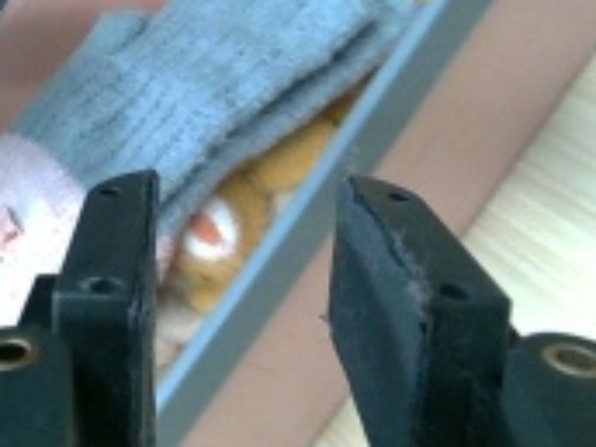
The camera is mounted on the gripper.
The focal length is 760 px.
Question: Does the gap between the lens and the glove near (x=220, y=57) exceed 10 cm? (yes/no)
Answer: yes

Question: Find the distance between the point at (x=438, y=8) and the camera. (Unit: centimetres) Round it.
Answer: 17 cm

Question: Is the camera more than 49 cm away from the point at (x=67, y=195)? (yes/no)
Answer: no

Question: How far are the point at (x=240, y=88) and the glove near (x=220, y=57) from each other (centimetres)? Round it.
Answer: 2 cm

